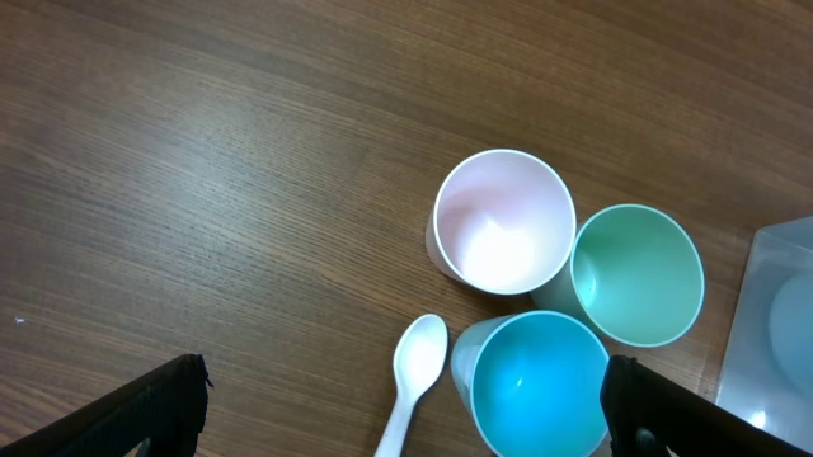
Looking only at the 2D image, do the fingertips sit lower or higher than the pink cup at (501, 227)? Lower
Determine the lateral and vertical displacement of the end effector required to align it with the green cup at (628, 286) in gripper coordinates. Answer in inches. Right: 5.6 inches / down: 3.0 inches
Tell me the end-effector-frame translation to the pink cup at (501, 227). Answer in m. Right: 0.066 metres / down: 0.054 metres / forward: 0.189 metres
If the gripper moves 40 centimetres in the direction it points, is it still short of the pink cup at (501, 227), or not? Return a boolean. False
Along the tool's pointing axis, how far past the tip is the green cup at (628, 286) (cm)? Approx. 15.1 centimetres
